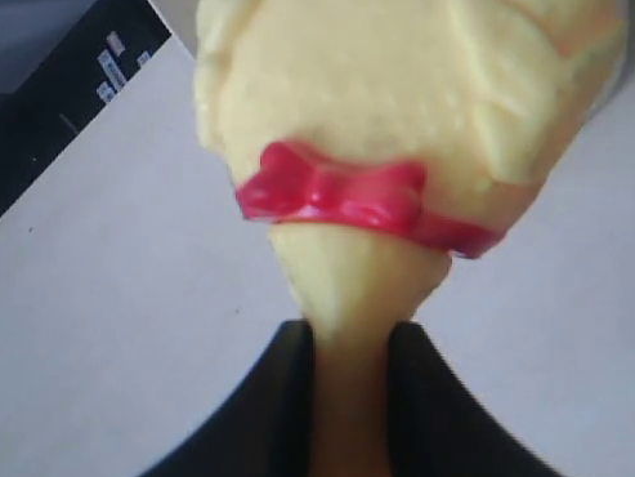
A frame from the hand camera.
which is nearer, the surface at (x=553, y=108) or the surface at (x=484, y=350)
surface at (x=553, y=108)
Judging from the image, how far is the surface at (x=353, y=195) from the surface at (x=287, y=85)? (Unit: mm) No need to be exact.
23
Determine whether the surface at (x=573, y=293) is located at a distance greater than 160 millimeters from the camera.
Yes
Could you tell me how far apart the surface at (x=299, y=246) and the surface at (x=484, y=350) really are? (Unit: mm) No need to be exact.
280
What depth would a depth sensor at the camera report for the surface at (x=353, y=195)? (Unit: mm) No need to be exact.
101
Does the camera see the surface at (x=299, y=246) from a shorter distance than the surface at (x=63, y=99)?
Yes
